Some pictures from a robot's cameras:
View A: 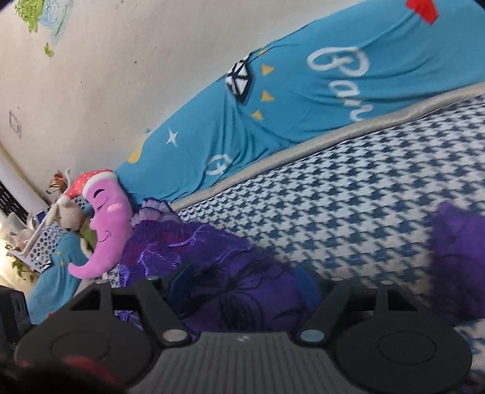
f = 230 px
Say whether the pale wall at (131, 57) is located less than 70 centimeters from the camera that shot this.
Yes.

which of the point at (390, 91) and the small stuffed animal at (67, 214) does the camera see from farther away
The small stuffed animal at (67, 214).

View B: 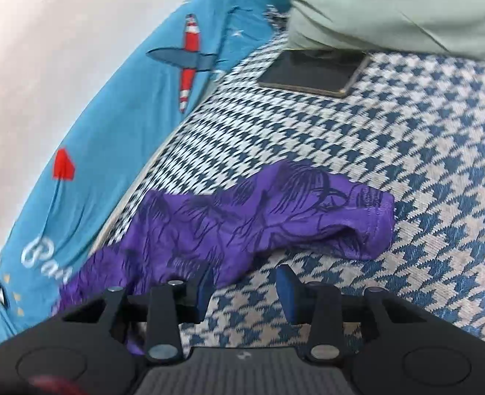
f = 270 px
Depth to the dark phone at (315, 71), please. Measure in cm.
30.6 centimeters.

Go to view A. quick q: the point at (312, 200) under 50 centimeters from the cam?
Yes.

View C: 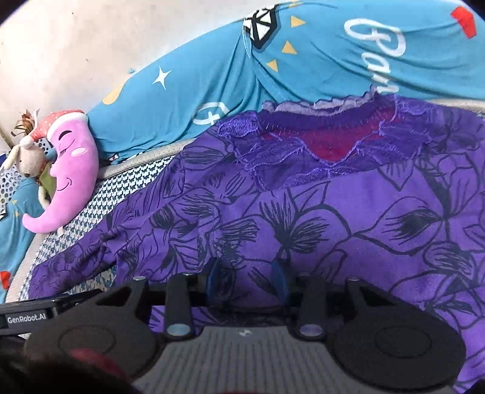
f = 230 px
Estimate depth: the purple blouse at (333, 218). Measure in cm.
15.6 centimeters.

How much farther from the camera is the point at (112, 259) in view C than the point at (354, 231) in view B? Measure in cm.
9.1 centimeters.

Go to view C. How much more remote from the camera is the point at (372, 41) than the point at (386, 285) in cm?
8.6 centimeters.

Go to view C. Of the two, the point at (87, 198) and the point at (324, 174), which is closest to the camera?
The point at (324, 174).

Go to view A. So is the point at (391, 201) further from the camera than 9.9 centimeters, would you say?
Yes.

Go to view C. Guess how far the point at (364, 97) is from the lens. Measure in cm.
23.7 centimeters.

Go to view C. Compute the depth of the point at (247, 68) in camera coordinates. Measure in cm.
28.8 centimeters.

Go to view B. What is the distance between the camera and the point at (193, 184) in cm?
35.4 centimeters.

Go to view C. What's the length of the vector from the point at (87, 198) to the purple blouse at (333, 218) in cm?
51.5 centimeters.

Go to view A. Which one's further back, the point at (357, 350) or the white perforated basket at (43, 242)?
The white perforated basket at (43, 242).

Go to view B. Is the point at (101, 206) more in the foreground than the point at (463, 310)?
No.

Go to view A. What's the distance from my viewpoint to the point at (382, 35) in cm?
21.7 centimeters.

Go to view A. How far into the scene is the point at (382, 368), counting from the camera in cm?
3.7 centimeters.

